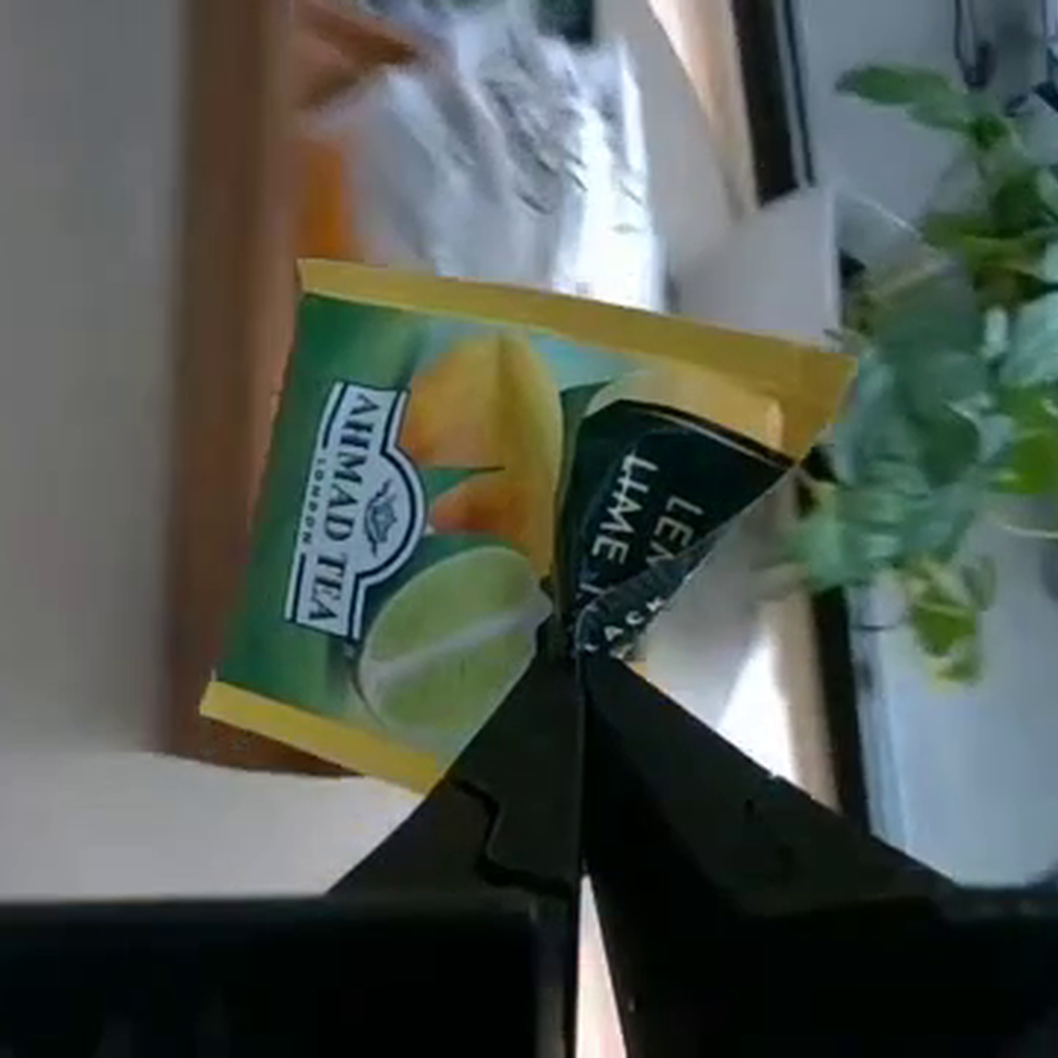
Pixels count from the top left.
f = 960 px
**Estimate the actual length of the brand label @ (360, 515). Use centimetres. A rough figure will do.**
3 centimetres

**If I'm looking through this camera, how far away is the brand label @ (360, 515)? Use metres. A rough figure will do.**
0.12 metres

